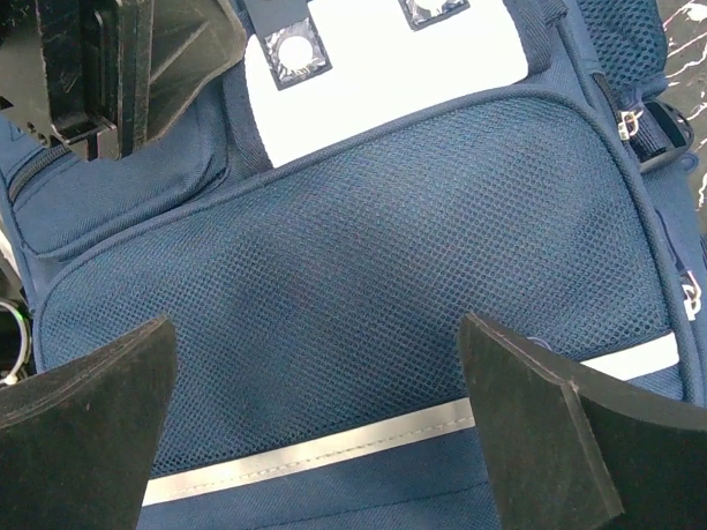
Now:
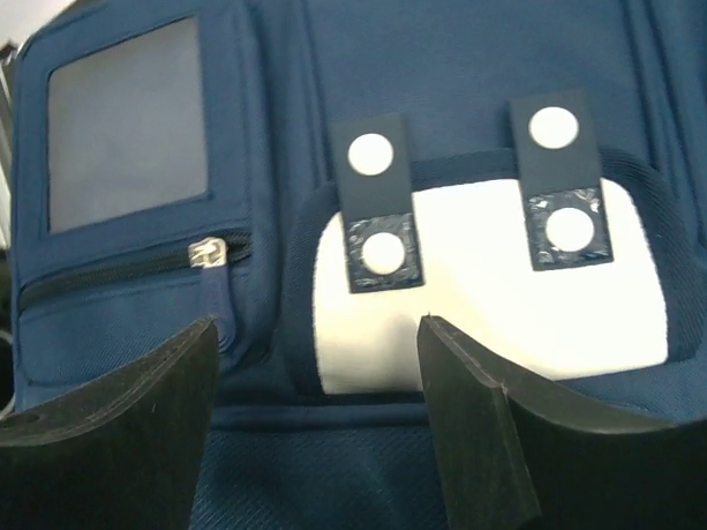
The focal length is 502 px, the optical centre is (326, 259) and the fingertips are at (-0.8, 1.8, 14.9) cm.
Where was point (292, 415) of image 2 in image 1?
[252, 182]
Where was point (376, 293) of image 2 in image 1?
[298, 85]
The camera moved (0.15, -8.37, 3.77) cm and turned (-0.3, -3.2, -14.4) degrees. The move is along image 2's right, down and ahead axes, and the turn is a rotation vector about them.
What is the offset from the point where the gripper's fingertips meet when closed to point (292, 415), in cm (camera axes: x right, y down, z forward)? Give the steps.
In image 1: (252, 182)
Lens distortion: small
With the camera's turn undone = (252, 182) rotated by (0.3, 3.2, 14.4) degrees = (302, 167)
Disparity in y = 167 - 415 = -248 px
Pixels from centre = 167 - 259 = -92 px
Depth = (focal length * move down - pixels from centre * move ahead) / disparity = (502 * (-8.37) - (-92) * 3.77) / (-248) = (-4201.74 - (-346.84)) / (-248) = -3854.9 / (-248) = 15.5 cm
Right of the camera = (x - centre x) * depth / focal length = (292 - 326) * 15.5 / 502 = -1.0 cm
Down from the camera = (y - centre y) * depth / focal length = (415 - 259) * 15.5 / 502 = 4.8 cm
From the fingertips = (right, down, depth) - fingertips = (-1.0, 4.8, 15.5) - (-0.8, 1.8, 14.9) = (-0.2, 3.0, 0.6) cm
Between the fingers? no
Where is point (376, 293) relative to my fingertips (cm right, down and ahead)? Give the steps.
In image 1: (298, 85)
Lens distortion: small
With the camera's turn undone = (298, 85) rotated by (0.3, 3.2, 14.4) degrees = (370, 84)
Disparity in y = 84 - 293 = -209 px
Pixels from centre = 84 - 259 = -175 px
Depth = (focal length * move down - pixels from centre * move ahead) / disparity = (502 * (-8.37) - (-175) * 3.77) / (-209) = (-4201.74 - (-659.75)) / (-209) = -3541.99 / (-209) = 16.9 cm
Right of the camera = (x - centre x) * depth / focal length = (376 - 326) * 16.9 / 502 = 1.7 cm
Down from the camera = (y - centre y) * depth / focal length = (293 - 259) * 16.9 / 502 = 1.1 cm
From the fingertips = (right, down, depth) - fingertips = (1.7, 1.1, 16.9) - (-0.8, 1.8, 14.9) = (2.5, -0.7, 2.0) cm
Between the fingers? no
